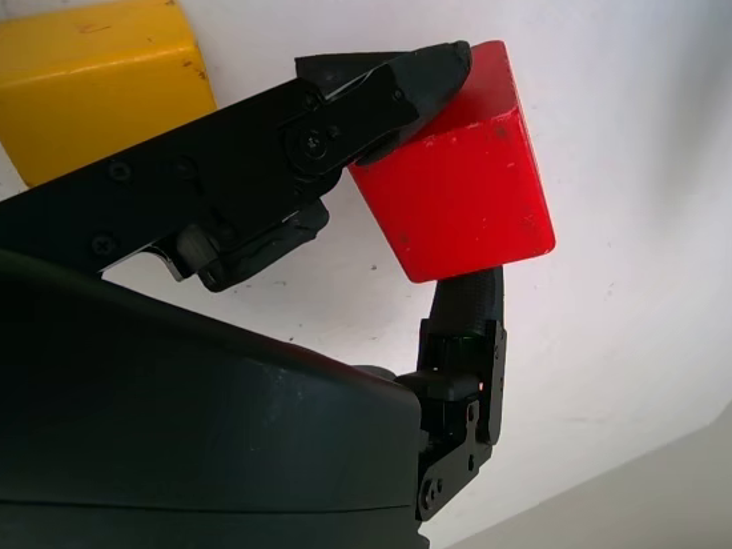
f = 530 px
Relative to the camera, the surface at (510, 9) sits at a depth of 8.1 inches.
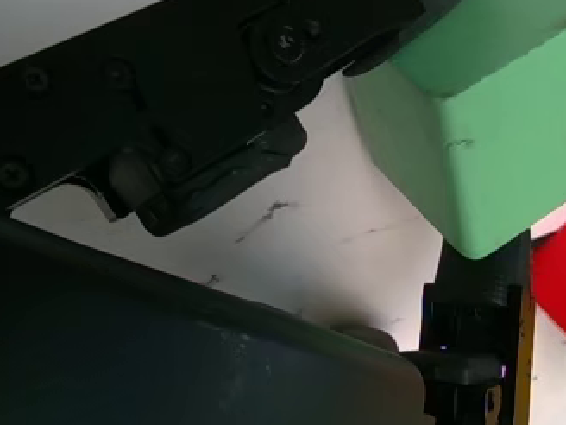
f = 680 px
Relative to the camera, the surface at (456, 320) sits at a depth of 5.5 inches.
